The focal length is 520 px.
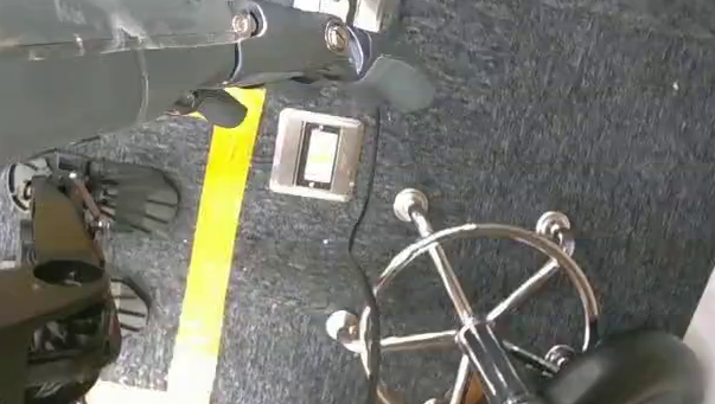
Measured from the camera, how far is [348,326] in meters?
0.769

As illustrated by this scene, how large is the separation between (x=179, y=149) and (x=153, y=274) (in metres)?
0.193

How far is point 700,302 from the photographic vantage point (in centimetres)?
82.6

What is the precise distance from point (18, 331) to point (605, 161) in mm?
741

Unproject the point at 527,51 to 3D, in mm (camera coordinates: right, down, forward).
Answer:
(227, -203, 720)

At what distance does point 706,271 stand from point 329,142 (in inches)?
23.52

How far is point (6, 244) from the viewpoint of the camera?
71.6cm

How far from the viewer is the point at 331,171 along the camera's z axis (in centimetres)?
73.2

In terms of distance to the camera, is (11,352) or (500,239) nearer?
(11,352)

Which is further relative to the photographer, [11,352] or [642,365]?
[642,365]

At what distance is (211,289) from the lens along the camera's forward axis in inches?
29.75

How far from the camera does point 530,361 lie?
0.731 metres

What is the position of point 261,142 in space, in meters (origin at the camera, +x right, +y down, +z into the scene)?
(-0.136, -0.083, 0.715)

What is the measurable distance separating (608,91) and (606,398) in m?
0.404

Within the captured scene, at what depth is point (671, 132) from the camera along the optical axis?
2.508ft

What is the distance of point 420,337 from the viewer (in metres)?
0.717

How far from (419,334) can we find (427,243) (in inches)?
5.76

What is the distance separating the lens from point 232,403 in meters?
0.799

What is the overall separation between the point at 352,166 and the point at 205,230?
233 mm

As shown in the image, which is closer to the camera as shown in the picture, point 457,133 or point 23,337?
point 23,337

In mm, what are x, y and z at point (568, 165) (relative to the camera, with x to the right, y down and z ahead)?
(296, -52, 759)
